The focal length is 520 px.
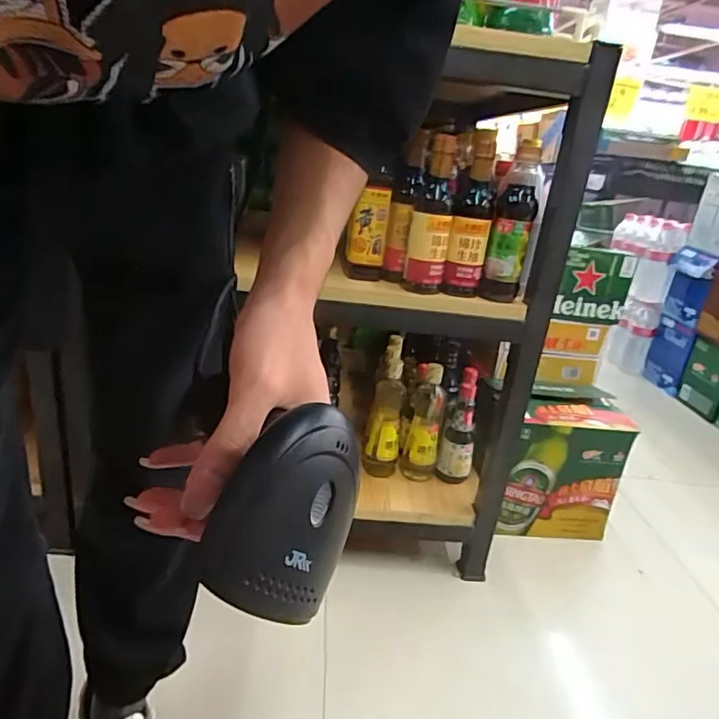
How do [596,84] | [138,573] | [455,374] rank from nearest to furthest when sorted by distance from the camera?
1. [138,573]
2. [596,84]
3. [455,374]

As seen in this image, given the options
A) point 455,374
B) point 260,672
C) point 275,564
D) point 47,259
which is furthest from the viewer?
point 455,374

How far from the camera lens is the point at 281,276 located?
0.309 meters

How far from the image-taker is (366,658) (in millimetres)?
917

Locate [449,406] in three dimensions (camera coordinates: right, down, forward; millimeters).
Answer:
(195, 103, 1134)

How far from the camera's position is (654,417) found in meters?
1.978

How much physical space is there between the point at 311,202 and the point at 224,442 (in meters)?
0.184

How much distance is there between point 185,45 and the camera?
10.67 inches

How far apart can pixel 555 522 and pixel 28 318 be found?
1.108 metres

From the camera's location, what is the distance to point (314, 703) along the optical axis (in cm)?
78.3

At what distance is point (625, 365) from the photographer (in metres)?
2.091

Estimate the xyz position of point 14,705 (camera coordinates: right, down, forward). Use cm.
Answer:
(-32.9, 33.0, 49.8)

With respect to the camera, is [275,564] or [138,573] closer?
[275,564]

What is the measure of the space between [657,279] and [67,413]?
208.3 centimetres

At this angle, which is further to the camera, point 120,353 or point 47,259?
point 120,353

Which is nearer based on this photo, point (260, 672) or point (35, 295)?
point (35, 295)

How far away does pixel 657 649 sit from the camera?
39.50 inches

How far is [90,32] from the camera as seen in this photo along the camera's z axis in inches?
9.43

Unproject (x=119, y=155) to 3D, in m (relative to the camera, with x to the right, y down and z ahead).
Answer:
(-0.203, -0.173, 0.442)

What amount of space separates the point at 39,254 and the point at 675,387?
202.6cm

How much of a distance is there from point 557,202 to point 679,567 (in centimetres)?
86.6

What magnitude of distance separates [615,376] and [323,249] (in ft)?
6.786

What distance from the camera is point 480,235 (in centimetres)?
80.2
